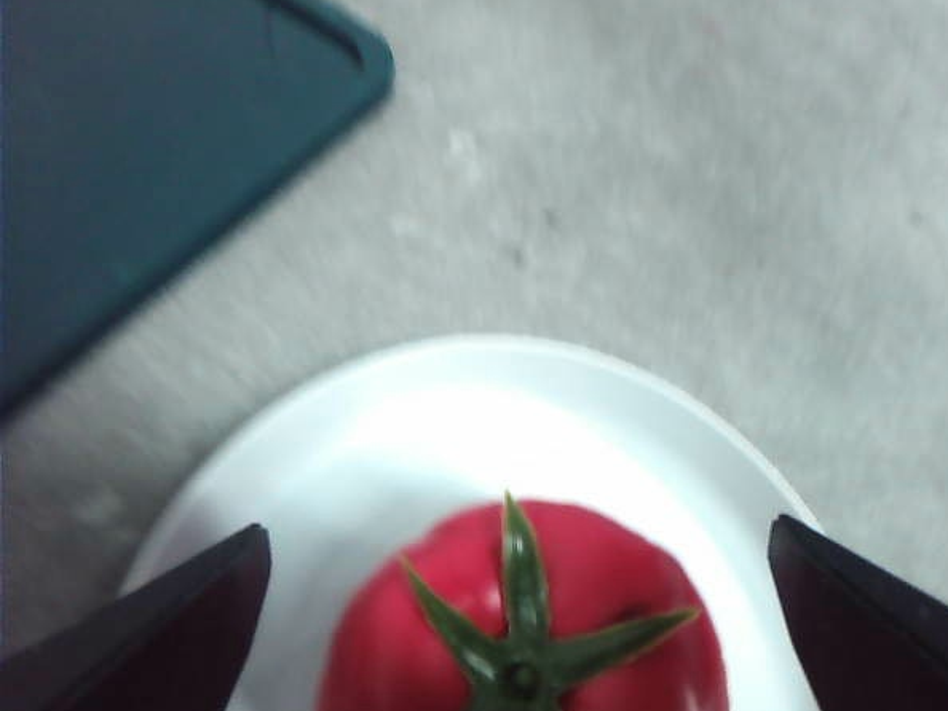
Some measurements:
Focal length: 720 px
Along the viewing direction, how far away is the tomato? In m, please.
0.128 metres
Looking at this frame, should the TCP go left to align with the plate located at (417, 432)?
yep
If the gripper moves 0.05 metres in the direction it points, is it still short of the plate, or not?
yep
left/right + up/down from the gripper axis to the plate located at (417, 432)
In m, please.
0.031 metres left, then 0.020 metres down
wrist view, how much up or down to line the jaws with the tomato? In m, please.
0.018 metres down
